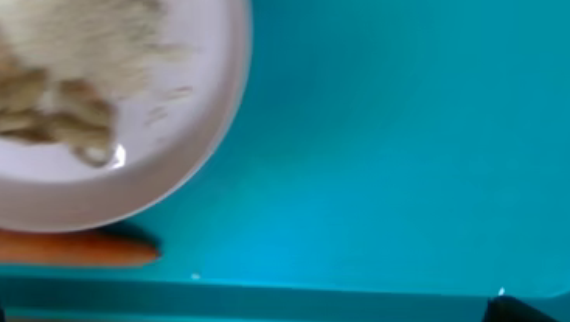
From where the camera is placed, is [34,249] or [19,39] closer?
[19,39]

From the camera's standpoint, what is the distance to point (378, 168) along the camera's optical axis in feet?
0.826

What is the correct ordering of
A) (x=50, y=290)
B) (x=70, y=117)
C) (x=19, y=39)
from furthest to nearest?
(x=50, y=290) > (x=70, y=117) > (x=19, y=39)

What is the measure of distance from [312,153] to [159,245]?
95 millimetres

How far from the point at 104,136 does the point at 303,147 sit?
0.093 meters

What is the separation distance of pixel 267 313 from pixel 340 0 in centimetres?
16.6

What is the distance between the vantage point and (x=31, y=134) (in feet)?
0.704

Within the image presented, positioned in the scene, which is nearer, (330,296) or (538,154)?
(538,154)

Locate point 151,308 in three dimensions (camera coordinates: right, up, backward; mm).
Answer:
(-72, -79, -269)

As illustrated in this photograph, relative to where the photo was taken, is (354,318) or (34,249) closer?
(34,249)

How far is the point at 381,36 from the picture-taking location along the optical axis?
22.1 centimetres

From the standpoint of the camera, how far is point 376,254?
0.908 ft

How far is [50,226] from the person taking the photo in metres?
0.228

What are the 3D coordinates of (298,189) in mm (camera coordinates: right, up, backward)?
(6, -14, -254)

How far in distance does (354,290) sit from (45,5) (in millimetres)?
212

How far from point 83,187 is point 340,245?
13.4 centimetres

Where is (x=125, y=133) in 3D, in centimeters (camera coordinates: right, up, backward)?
(-7.3, 1.3, -22.5)

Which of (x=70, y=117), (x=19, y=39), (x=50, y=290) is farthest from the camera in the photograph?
(x=50, y=290)

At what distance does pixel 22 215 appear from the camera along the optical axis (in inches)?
8.92

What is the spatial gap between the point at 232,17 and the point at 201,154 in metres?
0.060

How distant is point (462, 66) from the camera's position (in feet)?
0.755

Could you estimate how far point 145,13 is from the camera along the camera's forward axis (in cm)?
19.8

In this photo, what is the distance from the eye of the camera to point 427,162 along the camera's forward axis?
0.252 m
